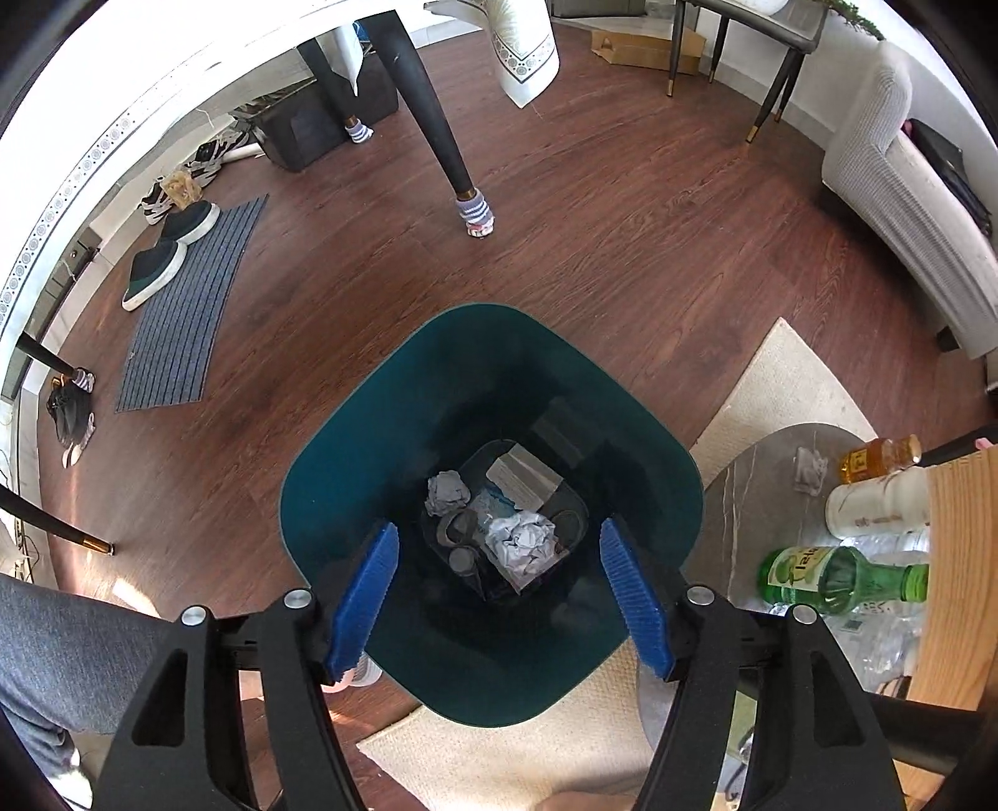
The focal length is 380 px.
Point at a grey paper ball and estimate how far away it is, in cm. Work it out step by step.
Pixel: (448, 491)
Opposite edges: (425, 501), (464, 484)
Apparent size = sqrt((464 - 425)^2 + (501 - 484)^2) = 43 px
Physical size: about 5.1 cm
Distance = focal length * physical size / apparent size = 380 * 5.1 / 43 = 45.1 cm
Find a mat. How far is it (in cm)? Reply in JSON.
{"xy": [188, 325], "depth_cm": 62.0}
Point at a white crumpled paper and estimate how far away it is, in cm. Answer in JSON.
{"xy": [524, 543], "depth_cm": 42.3}
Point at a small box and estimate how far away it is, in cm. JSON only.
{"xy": [524, 478], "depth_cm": 44.2}
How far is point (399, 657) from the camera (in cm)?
20.5
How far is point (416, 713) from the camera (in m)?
0.398
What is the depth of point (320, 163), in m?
0.744
